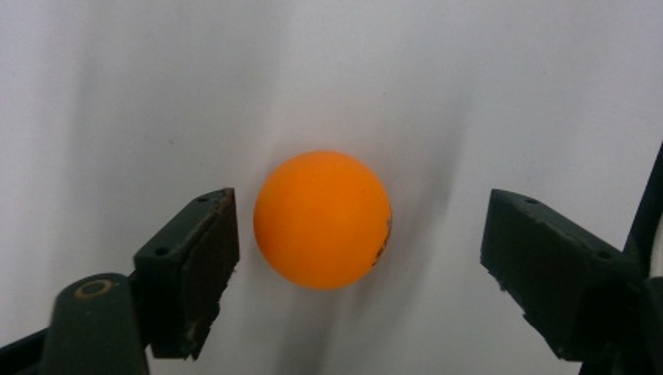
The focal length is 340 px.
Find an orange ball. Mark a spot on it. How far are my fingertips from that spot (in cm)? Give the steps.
Where the fingertips would meet: pixel (360, 210), depth ≈ 11.4 cm
Orange ball: pixel (322, 208), depth ≈ 8.8 cm
Forward = object depth − fingertip depth = 8.8 − 11.4 = -2.6 cm
Right of the fingertips ≈ -1.2 cm
Down from the fingertips ≈ -0.2 cm
Straight-line distance = √(forward² + right² + down²) = √((-2.6)² + (-1.2)² + (-0.2)²) = 2.9 cm
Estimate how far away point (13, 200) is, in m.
0.119
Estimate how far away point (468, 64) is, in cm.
11.8
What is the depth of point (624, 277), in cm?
6.1
